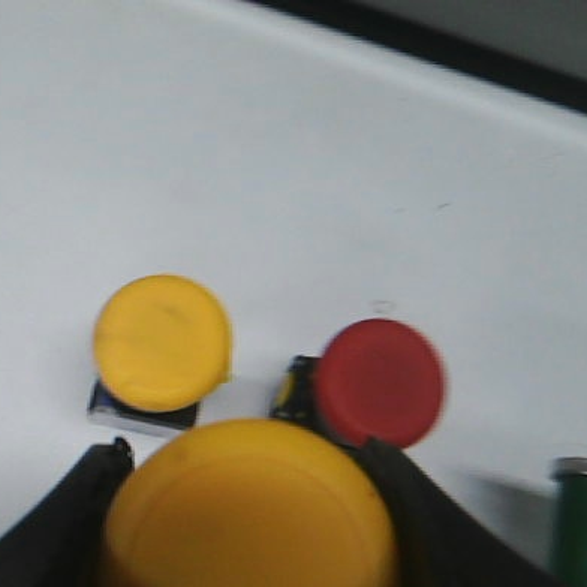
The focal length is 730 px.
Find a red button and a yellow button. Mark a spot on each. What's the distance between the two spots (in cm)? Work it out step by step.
Red button: at (379, 378), depth ~ 19.3 cm
Yellow button: at (162, 330), depth ~ 18.8 cm
Offset across the image ~ 5.8 cm
Depth offset = 19.3 - 18.8 = 0.5 cm
Straight-line distance = sqrt(offset across the image**2 + depth offset**2) = sqrt(5.8**2 + 0.5**2) = 5.8 cm
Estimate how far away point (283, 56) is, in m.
0.30
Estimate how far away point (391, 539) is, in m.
0.10
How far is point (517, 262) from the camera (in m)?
0.30
